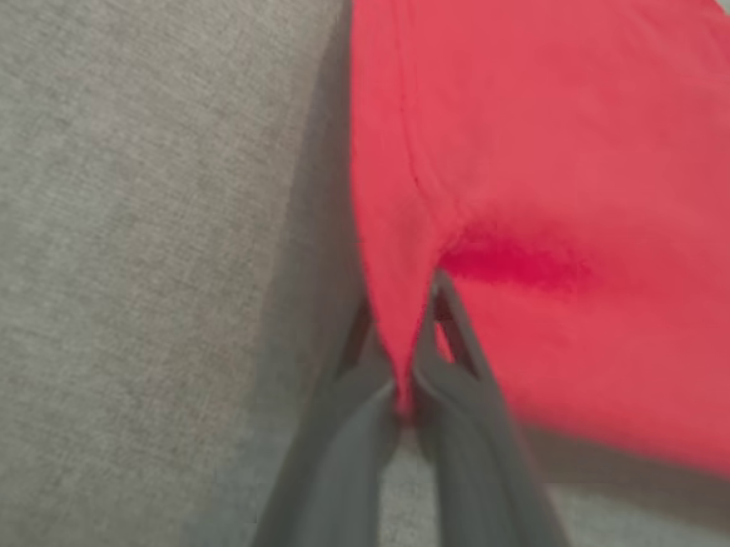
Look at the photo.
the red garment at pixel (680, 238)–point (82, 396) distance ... 16.9 centimeters.
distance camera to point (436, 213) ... 14.1 centimeters.
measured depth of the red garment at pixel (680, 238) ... 18.8 centimeters.
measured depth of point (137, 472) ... 11.7 centimeters.
